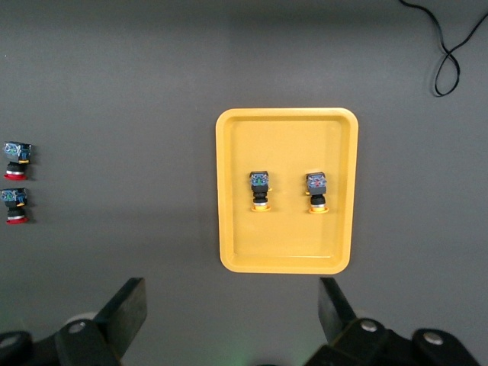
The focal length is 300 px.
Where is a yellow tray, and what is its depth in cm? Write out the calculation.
Location: (288, 142)
Opposite edges: (287, 108), (287, 272)
Apparent size = 272 - 108 = 164 px
Physical size ≈ 33.2 cm
Depth = focal length · physical size / apparent size = 300 · 33.2 / 164 = 60.7 cm
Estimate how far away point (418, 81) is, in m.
0.542
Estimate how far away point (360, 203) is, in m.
0.597
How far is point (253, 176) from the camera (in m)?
0.571
